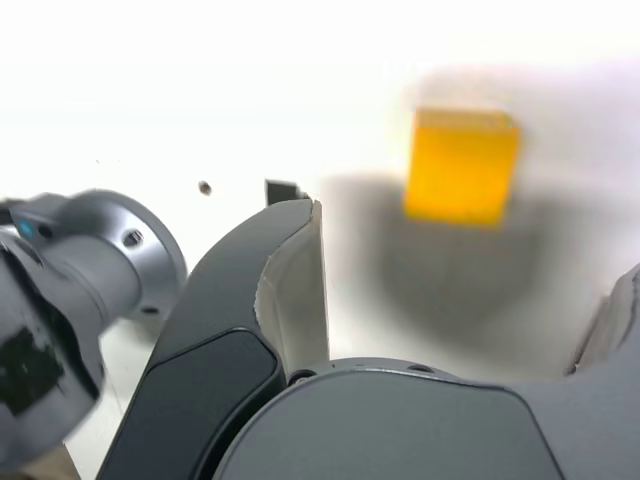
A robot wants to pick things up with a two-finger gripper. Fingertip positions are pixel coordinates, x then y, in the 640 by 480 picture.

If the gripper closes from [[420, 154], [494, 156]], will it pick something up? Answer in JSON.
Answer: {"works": false, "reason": "too_narrow"}

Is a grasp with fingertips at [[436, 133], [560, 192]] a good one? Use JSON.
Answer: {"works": false, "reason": "finger_hits_object"}

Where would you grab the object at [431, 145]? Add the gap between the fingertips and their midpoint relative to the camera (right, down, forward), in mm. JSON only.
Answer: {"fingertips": [[389, 150], [527, 160]], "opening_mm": 62, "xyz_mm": [65, -40, 182]}

